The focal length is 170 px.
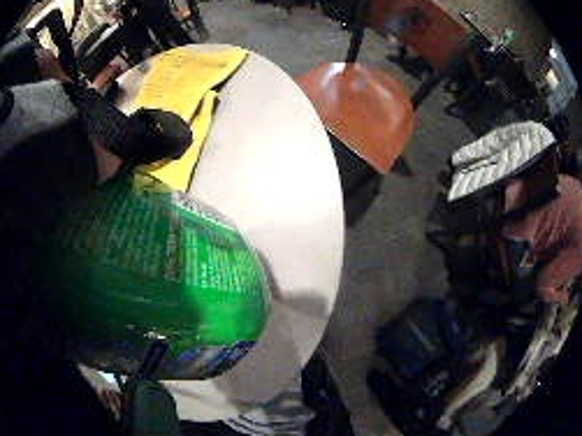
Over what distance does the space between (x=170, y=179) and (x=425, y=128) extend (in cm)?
161.3

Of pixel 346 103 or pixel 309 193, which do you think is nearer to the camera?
pixel 309 193

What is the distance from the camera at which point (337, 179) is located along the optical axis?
174 millimetres

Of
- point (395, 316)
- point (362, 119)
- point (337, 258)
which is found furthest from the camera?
point (395, 316)

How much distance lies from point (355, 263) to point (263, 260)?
0.91 m

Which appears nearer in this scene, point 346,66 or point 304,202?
point 304,202

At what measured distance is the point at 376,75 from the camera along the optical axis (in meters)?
0.52

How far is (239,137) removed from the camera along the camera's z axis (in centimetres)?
18.3

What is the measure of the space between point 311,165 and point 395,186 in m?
1.05

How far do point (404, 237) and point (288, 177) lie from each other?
3.507 feet

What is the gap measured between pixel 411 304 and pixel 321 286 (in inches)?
45.04

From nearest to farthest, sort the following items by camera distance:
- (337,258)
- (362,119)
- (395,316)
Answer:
1. (337,258)
2. (362,119)
3. (395,316)

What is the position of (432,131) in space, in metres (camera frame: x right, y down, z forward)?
(1.139, -0.654, 1.049)

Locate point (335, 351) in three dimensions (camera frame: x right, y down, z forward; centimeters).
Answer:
(27.9, 82.6, 91.9)

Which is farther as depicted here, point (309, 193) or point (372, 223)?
point (372, 223)

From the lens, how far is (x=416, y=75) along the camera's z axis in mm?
1077

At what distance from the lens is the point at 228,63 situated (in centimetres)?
19.2

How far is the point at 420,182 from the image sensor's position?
1.00m

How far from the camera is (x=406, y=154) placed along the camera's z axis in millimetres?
1022

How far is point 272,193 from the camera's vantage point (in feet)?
0.57

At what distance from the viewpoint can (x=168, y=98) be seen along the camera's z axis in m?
0.18

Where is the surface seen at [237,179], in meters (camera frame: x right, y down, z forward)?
(-0.057, -0.040, 0.178)

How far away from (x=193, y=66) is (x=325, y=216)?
291 mm
